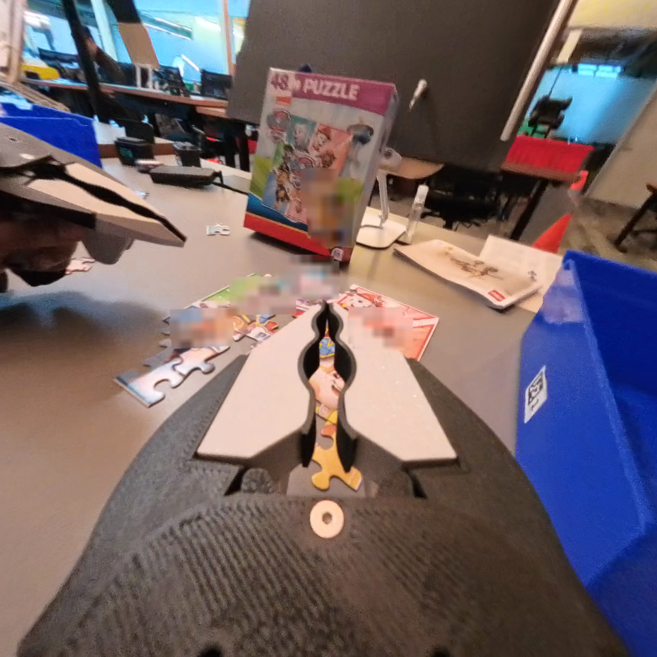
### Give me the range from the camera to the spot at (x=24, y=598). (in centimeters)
The camera is 12.1 centimeters from the spot at (x=24, y=598).

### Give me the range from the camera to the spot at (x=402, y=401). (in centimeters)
The camera is 7.8 centimeters from the spot at (x=402, y=401).

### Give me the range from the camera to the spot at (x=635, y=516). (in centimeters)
The camera is 8.2 centimeters from the spot at (x=635, y=516).

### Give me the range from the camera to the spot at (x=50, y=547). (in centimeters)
The camera is 13.5 centimeters from the spot at (x=50, y=547).

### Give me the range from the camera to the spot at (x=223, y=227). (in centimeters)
The camera is 46.5 centimeters from the spot at (x=223, y=227).

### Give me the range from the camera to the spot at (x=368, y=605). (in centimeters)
The camera is 4.0 centimeters from the spot at (x=368, y=605).

